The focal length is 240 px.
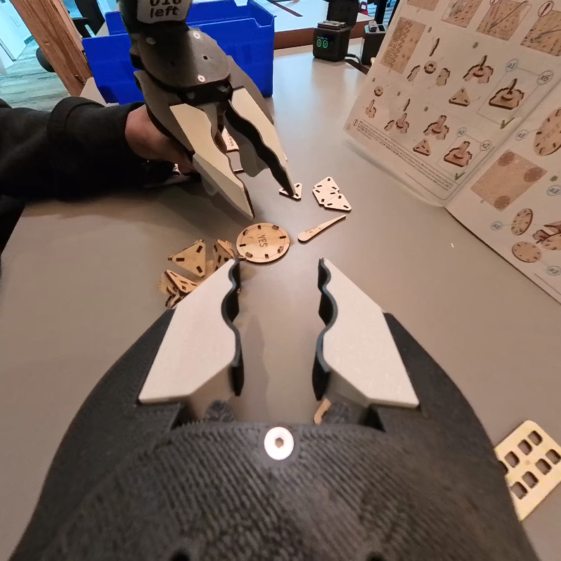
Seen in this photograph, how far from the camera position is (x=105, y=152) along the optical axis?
262 millimetres

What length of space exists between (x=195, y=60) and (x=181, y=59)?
0.01 meters

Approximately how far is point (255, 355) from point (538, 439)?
0.580 feet

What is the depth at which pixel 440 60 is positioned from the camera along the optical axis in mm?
226

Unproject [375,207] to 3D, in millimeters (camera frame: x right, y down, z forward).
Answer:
(104, -81, 259)

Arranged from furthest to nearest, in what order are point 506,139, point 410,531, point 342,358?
point 506,139 → point 342,358 → point 410,531

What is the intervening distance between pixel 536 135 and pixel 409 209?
100mm

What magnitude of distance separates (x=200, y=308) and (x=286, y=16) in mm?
1020

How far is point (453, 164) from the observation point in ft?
0.77

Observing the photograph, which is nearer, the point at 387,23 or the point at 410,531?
the point at 410,531

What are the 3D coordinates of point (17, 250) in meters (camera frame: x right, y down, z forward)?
(-0.274, -0.031, 0.245)

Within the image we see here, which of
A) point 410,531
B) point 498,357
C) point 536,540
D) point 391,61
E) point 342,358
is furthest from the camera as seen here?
point 391,61

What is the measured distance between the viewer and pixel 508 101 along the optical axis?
195 mm

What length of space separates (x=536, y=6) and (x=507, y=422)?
292 millimetres

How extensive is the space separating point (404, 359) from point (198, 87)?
242mm

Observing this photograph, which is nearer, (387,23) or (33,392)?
(33,392)

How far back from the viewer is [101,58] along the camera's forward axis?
34.2cm

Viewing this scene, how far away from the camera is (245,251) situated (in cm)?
22.8

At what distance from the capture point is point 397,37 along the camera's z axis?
0.25m

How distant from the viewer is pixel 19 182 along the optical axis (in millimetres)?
262

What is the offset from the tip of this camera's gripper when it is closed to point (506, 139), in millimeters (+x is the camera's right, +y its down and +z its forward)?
(193, -106, 49)

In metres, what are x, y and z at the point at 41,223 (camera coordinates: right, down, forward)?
(-0.271, -0.064, 0.268)

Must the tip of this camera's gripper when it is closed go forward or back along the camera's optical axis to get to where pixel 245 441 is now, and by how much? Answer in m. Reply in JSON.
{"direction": "back", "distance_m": 0.103}

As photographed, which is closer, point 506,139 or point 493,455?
point 493,455

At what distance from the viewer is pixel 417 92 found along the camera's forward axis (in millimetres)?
248

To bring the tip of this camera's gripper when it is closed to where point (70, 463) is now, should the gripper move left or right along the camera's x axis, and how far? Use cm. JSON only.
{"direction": "left", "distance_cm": 4.4}

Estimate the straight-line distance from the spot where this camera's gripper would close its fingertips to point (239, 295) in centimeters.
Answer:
6.7
